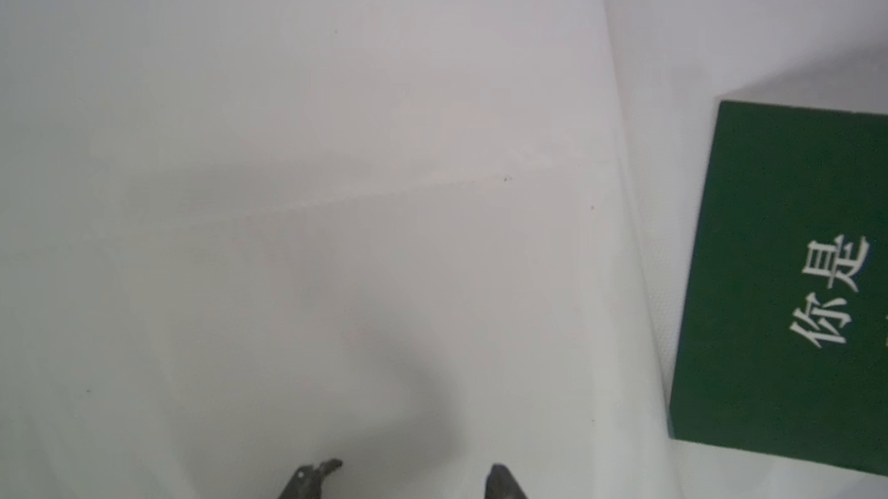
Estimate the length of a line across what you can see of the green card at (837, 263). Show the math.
True size ≈ 10.2 cm
Edge pixels: (820, 461), (851, 113)
Size in the image = √((851 - 820)² + (461 - 113)²) = 349 px
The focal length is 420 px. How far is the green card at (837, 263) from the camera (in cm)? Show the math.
Distance from the camera = focal length × true size / size in the image = 420 × 10.2 / 349 = 12.3 cm
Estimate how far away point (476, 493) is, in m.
0.124
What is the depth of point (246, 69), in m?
0.114
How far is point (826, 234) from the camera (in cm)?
12.9
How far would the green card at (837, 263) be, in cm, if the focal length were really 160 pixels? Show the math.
Distance from the camera = focal length × true size / size in the image = 160 × 10.2 / 349 = 4.7 cm
